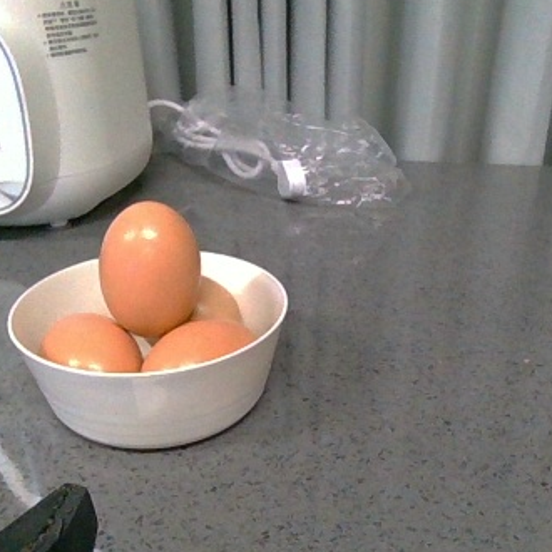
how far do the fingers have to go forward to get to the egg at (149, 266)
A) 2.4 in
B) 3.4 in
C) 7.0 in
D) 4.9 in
C)
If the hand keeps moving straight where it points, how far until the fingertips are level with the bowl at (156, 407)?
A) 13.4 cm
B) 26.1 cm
A)
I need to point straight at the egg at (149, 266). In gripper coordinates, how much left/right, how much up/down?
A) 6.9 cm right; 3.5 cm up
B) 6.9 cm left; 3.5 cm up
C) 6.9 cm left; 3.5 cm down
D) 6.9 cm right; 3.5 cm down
C)
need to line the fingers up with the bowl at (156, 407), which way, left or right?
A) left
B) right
A)
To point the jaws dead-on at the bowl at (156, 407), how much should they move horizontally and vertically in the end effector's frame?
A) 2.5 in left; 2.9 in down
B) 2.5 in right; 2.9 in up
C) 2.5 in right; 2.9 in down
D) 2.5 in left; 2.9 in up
A)
